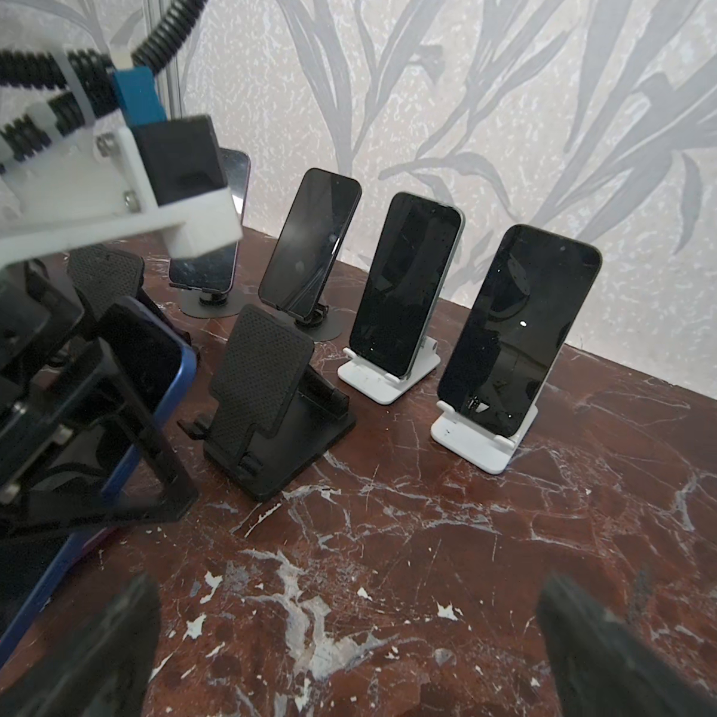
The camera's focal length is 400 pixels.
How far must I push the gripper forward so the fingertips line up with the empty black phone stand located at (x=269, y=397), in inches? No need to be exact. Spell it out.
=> six inches
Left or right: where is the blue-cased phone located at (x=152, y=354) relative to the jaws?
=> left
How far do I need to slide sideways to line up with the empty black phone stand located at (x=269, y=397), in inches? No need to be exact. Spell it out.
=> left two inches
